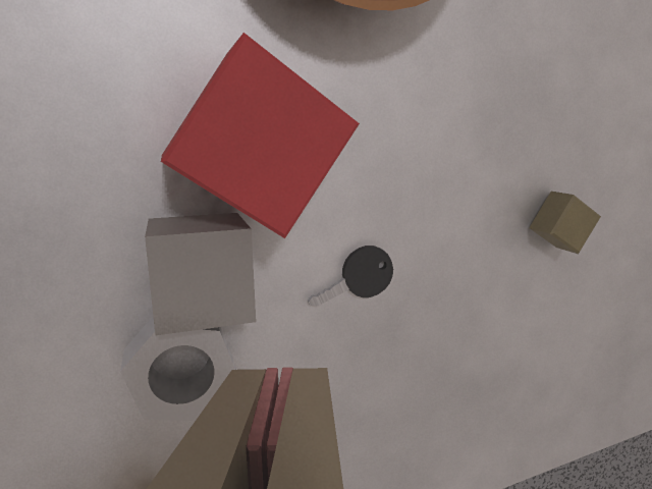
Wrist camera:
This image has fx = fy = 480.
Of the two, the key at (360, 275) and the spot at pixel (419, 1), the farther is the key at (360, 275).
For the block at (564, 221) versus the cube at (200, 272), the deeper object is the block.
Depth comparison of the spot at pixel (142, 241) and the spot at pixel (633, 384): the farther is the spot at pixel (633, 384).
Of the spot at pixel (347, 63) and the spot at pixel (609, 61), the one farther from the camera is the spot at pixel (609, 61).
